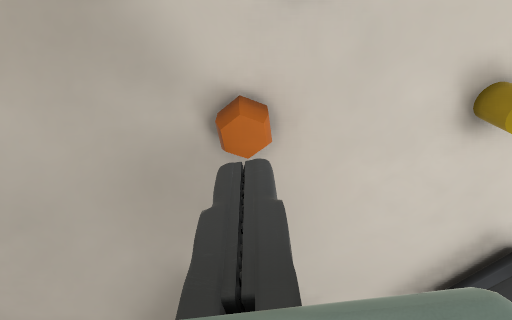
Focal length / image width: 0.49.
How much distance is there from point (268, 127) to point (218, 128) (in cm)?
2.9

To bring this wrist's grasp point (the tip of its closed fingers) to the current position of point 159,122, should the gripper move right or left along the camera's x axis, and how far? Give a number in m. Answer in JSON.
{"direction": "left", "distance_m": 0.056}

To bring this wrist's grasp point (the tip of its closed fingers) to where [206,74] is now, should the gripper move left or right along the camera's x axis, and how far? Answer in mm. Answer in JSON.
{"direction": "left", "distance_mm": 24}

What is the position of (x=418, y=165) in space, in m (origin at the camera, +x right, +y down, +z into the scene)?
(0.116, 0.004, 0.186)

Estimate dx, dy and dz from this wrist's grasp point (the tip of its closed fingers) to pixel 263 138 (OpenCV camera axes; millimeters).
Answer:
(9, -6, 12)

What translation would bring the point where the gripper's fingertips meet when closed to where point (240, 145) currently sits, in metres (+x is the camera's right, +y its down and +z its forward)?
(-0.004, -0.002, 0.014)

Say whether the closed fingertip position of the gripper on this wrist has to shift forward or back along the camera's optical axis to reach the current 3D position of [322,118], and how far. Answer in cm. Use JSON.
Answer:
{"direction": "forward", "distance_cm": 3.0}

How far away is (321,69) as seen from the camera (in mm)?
149

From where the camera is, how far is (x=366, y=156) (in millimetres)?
181

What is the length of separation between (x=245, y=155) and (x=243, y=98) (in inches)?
1.33

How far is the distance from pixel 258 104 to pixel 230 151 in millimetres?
33

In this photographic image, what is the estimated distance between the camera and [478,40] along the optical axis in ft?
0.47

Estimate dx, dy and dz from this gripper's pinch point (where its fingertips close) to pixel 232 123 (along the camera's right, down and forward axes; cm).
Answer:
(-0.8, -1.4, 0.7)

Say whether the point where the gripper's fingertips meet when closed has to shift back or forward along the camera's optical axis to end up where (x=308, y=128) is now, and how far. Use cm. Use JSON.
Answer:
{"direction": "forward", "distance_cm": 3.4}

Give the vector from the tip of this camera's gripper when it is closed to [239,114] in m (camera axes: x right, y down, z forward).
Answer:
(-0.004, -0.018, 0.005)

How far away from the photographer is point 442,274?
0.25m

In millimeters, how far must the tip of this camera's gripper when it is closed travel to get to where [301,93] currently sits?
52

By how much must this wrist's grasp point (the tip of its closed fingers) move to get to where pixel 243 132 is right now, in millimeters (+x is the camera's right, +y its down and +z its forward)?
(-2, -9, 10)

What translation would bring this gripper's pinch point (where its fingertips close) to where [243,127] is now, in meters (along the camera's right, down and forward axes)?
(-0.002, -0.012, 0.008)

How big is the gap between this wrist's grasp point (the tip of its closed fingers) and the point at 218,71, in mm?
50
